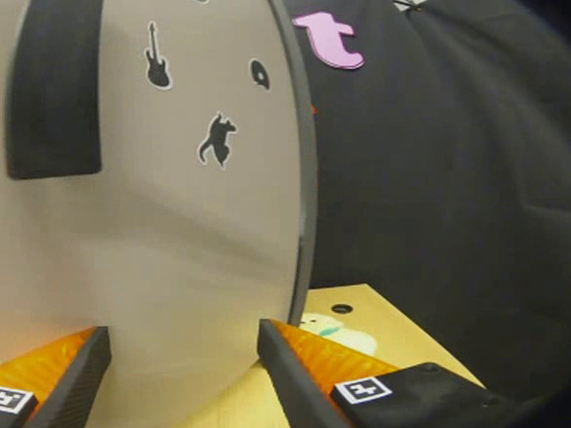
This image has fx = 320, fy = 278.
1. How far is point (338, 79) from where the picture was taken?
90.9cm.
2. How far is point (349, 272) from where the picture was taken?
100.7cm.
3. How far is point (444, 195) from where the picture was taken?
97.3cm.
4. How far is point (4, 382) from where the picture was taken?
5.8cm.
5. How far is point (351, 152) from where the picture was taken?
94.2cm.
6. How far is point (367, 97) from where the picture was taken?
92.1cm.
7. Distance of point (400, 413) from camera < 3cm? Return a boolean.
False
8. Point (367, 97) and point (444, 195): distance?
42.5cm.
